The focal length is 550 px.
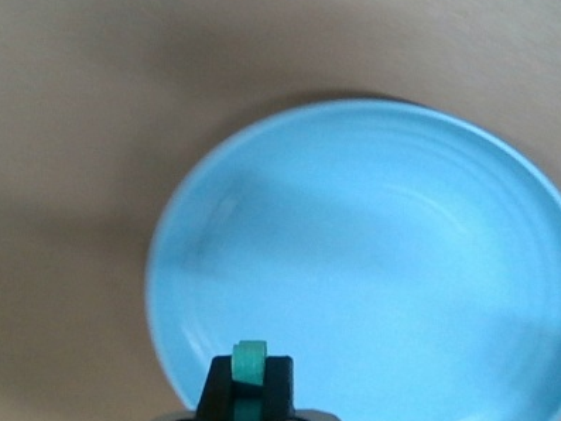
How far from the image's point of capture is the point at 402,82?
0.754ft

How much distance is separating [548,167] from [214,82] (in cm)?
15.0

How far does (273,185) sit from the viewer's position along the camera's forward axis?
0.815 ft

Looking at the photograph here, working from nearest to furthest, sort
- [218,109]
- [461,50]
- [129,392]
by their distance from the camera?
[461,50] < [218,109] < [129,392]

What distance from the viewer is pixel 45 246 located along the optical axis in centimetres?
28.4

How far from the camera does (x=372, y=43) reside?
226 millimetres

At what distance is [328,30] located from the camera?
0.227 metres

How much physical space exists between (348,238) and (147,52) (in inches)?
4.85

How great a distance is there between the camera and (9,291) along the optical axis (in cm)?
29.6

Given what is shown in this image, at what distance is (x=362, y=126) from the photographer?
226mm

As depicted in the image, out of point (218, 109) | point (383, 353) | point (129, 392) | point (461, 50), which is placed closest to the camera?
point (461, 50)

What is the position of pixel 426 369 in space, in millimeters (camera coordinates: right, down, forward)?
(71, 77, 267)

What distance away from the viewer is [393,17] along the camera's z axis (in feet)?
0.728

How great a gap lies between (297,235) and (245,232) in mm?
25

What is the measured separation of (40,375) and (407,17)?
0.270 metres

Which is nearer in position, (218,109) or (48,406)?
(218,109)

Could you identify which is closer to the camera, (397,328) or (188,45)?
(188,45)

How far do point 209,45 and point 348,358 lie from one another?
16.2 centimetres

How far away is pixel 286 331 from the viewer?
0.273 m

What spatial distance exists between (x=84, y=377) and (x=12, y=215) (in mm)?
98

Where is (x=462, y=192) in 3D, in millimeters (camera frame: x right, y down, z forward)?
(79, -8, 236)

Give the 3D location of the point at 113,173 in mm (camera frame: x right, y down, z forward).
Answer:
(-80, -18, 264)

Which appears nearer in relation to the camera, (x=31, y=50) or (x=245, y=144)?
(x=245, y=144)
